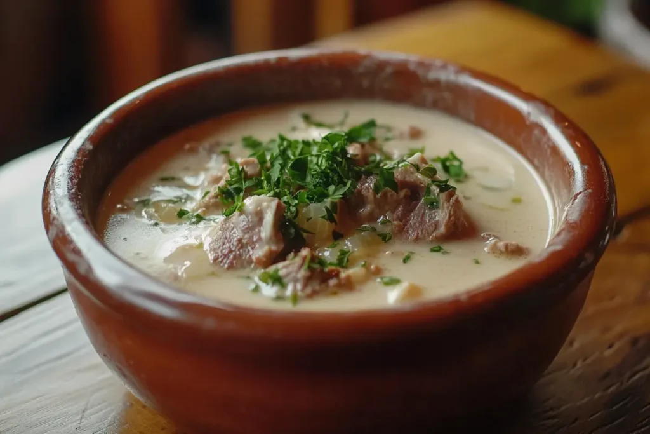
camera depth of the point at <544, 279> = 31.5 cm
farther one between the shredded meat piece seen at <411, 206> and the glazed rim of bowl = the shredded meat piece
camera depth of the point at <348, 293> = 34.5 cm
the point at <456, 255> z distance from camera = 36.6 cm
